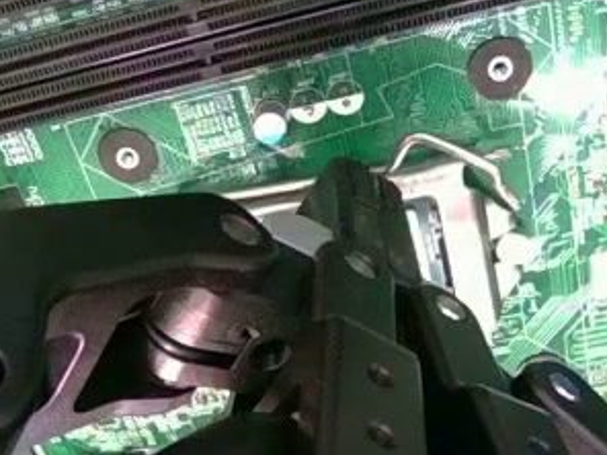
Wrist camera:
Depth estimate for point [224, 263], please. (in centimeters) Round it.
Roughly 11 centimeters from the viewpoint.

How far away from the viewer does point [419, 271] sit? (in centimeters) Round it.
Approximately 13 centimeters.

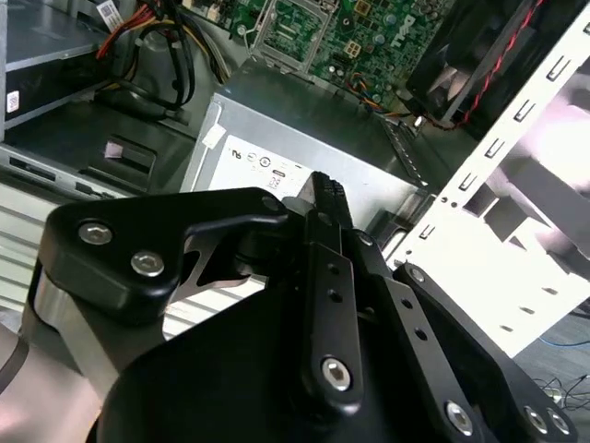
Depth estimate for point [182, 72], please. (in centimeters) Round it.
Roughly 33 centimeters from the viewpoint.

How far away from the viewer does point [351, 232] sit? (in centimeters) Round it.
Approximately 13 centimeters.

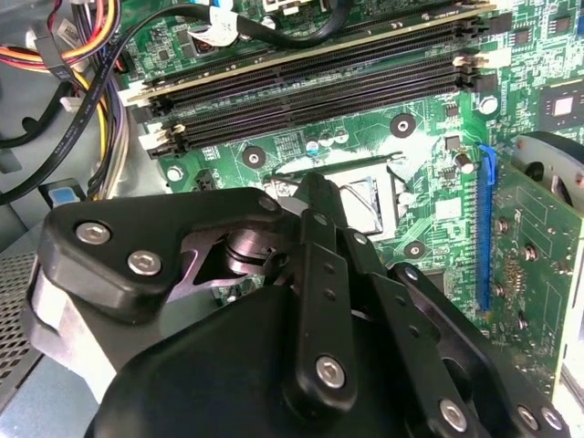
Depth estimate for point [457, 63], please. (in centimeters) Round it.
Roughly 15 centimeters from the viewpoint.

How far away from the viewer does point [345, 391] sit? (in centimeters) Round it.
Approximately 6 centimeters.

